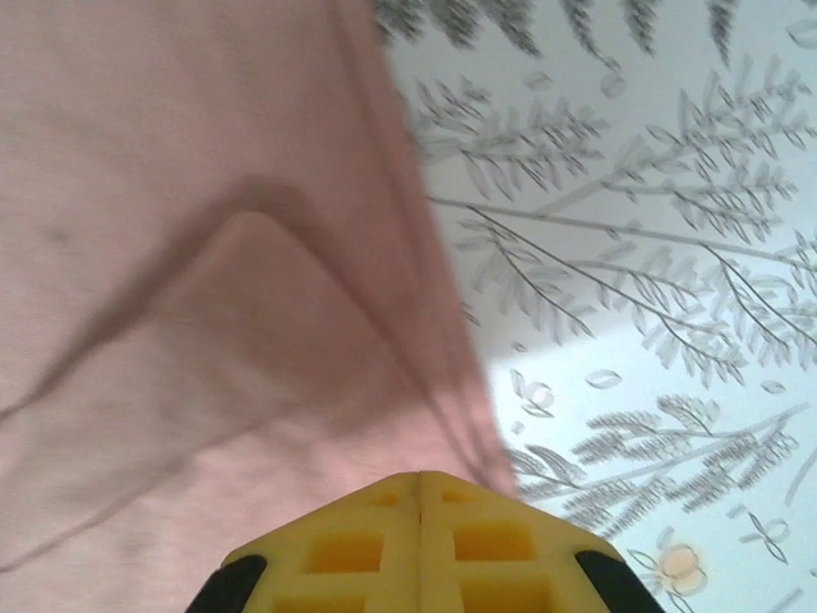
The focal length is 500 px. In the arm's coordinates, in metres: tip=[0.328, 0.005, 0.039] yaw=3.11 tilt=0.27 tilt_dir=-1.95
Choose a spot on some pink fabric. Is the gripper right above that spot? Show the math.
Pink fabric: at (234, 337)
Going straight down, the gripper lands at: (405, 433)
Error right in the image ≈ -0.038 m
Error up in the image ≈ 0.026 m
Image right, in the arm's axes = (cos(yaw), sin(yaw)) = (cos(3.11), sin(3.11)) = (-1.000, 0.032)
Image up, in the arm's axes = (-sin(yaw), cos(yaw)) = (-0.032, -1.000)
Move = error right · image right + error up · image up = -0.038 · (-1.000, 0.032) + 0.026 · (-0.032, -1.000) = (0.037, -0.027) m
Target = tip + move = (0.328, 0.005) + (0.037, -0.027) = (0.365, -0.022) m
Distance to move = √(0.037² + (-0.027)²) = 0.046 m
Lined up (within 0.02 m)? 0.046 ≥ 0.02, so no
